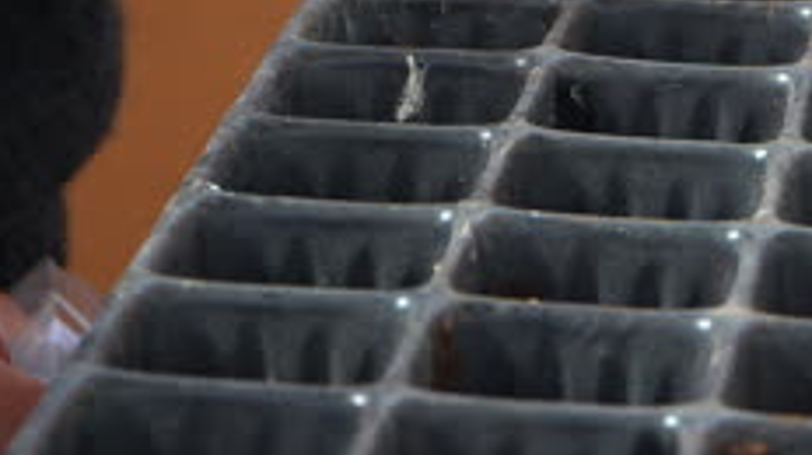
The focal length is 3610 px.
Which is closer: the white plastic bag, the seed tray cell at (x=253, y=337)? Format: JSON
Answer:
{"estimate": "seed tray cell"}
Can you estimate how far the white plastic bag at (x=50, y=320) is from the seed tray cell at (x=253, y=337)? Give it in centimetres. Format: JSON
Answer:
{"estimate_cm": 10.3}
